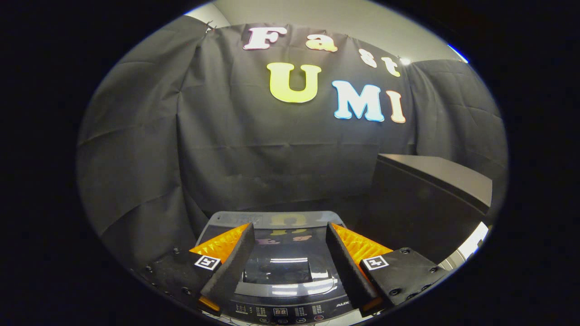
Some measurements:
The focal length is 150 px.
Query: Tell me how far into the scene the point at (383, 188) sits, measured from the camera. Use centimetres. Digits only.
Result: 29.9
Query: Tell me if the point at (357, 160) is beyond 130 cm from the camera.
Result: no
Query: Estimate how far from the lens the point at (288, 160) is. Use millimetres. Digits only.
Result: 801
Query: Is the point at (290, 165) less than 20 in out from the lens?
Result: no
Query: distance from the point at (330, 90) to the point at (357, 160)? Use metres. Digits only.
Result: 0.526
